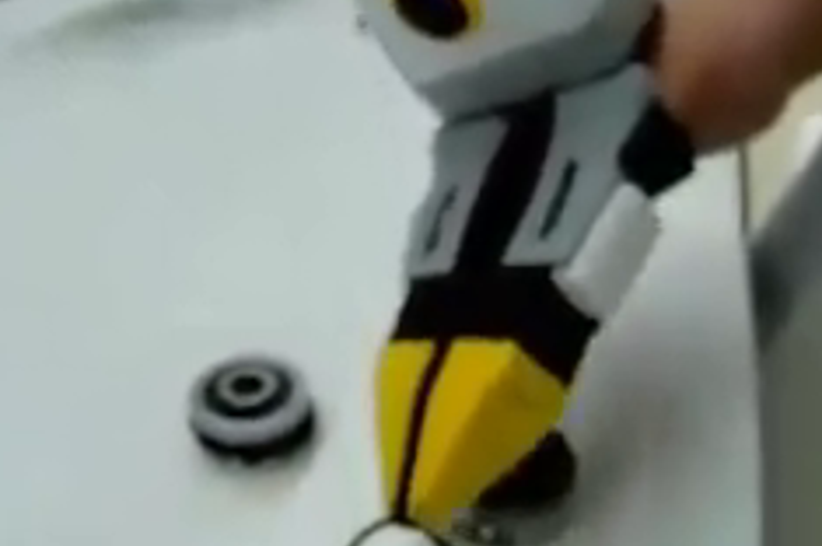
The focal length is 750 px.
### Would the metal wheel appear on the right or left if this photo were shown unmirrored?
Left.

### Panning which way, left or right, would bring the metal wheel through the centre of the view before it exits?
Left.

